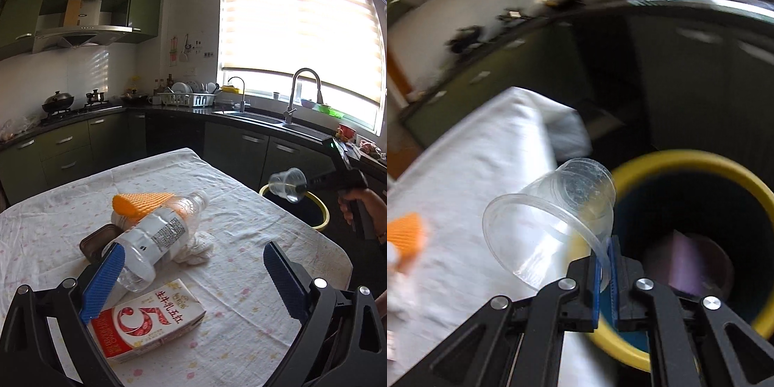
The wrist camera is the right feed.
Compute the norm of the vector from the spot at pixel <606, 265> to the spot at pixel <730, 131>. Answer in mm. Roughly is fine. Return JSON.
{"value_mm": 580}

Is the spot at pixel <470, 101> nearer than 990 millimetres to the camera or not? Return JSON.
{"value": false}

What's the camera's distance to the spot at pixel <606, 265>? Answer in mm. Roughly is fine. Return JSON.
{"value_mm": 96}

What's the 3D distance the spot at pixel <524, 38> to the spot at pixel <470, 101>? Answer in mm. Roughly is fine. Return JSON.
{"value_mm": 571}

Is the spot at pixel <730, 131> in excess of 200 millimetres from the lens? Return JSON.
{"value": true}

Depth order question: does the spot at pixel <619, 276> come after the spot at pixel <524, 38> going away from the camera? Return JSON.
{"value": false}

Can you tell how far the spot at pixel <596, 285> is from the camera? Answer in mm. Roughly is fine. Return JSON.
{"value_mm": 79}

